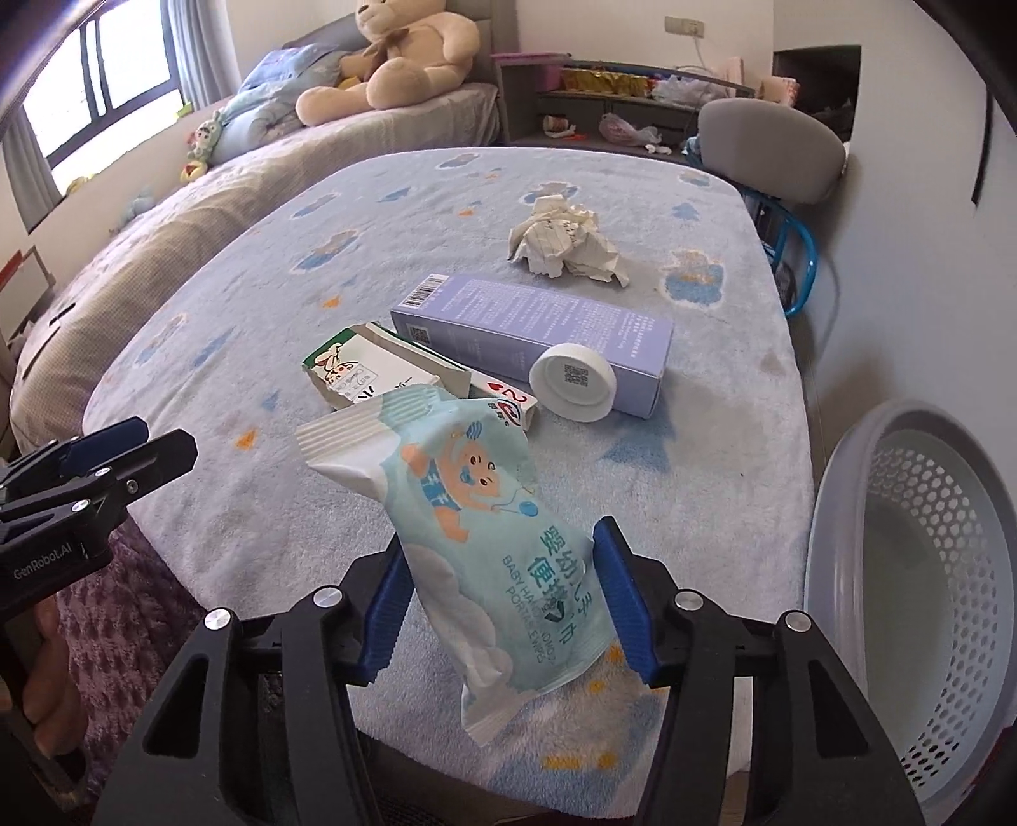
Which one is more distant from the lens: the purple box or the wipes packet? the purple box
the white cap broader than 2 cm yes
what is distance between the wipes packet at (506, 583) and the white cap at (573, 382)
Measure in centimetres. 10.0 cm
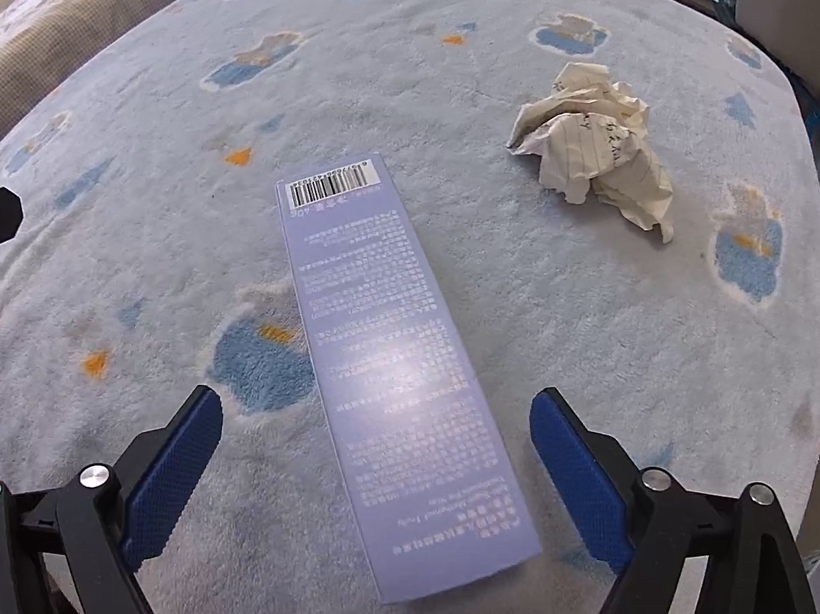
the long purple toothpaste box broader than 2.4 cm yes
